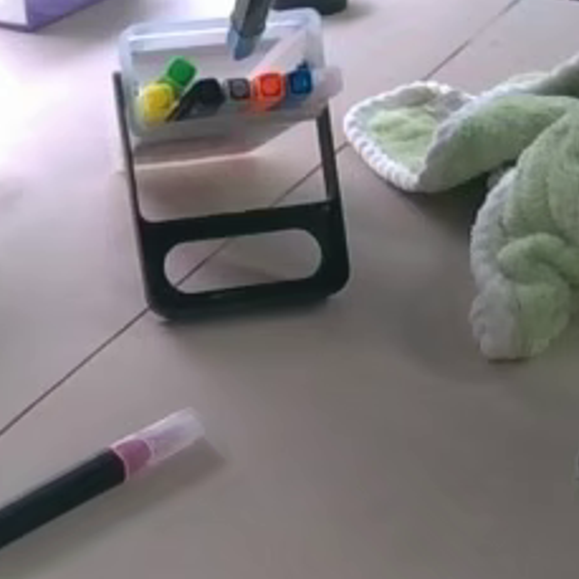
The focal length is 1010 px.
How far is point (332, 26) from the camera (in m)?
0.583
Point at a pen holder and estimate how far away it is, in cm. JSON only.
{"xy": [193, 102], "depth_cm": 33.1}
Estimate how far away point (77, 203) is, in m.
0.440
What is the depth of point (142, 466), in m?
0.307
